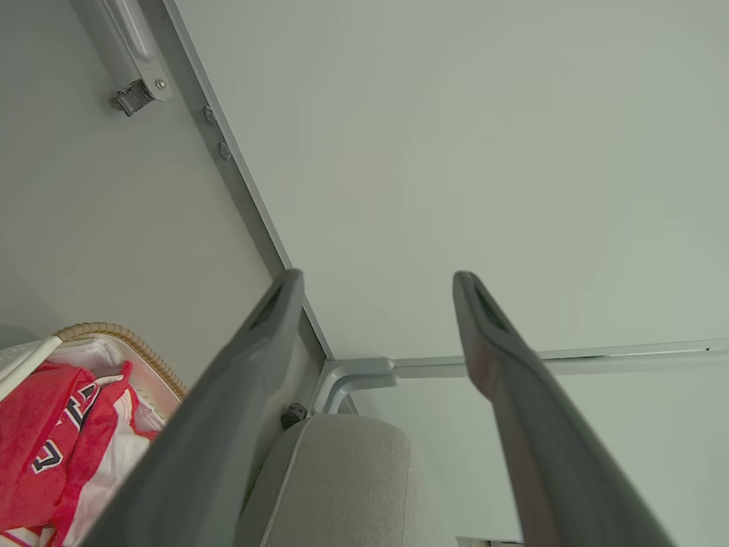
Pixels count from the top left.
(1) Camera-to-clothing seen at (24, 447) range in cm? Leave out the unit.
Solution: 26.6
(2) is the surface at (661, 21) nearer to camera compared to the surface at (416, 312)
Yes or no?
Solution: Yes.
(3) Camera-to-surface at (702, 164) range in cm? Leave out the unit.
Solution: 53.5
